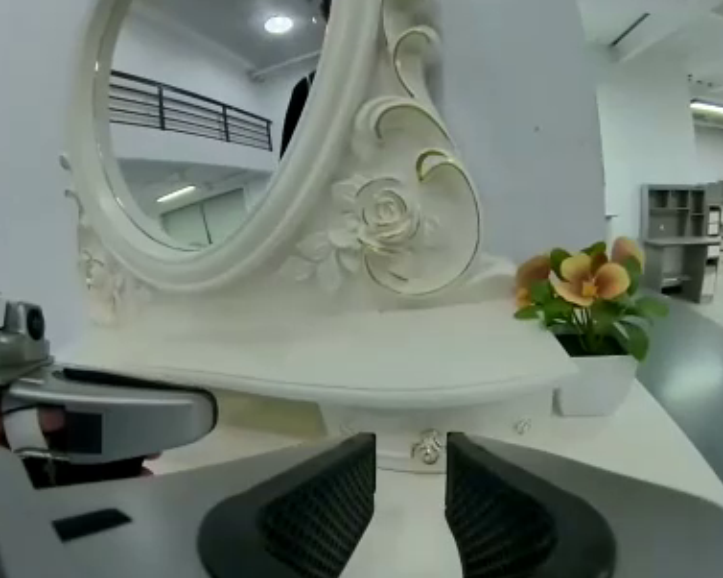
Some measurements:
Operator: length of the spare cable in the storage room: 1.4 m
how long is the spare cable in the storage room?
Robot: the spare cable is 1.4 m long.
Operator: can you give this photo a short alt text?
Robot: a gripper reaching toward an ornate white dressing table with an oval mirror and a potted flower.
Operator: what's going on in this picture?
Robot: a gripper with dark ridged fingers is pointed at a small drawer on a white carved vanity, with orange flowers in a white pot to the right and another gripper-like device on the left.
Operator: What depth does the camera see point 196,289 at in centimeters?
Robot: Approximately 33.7 cm.
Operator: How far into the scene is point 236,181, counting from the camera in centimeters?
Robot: Maybe 427.8 cm.
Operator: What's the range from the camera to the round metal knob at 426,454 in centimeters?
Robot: 18.3 cm.
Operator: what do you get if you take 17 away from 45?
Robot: 45 minus 17 is 28.
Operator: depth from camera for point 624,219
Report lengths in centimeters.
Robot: Point 624,219 sits about 221.2 cm away.
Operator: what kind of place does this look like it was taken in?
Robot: it looks like a bright indoor space with pale walls, with a white vanity-style table up close.
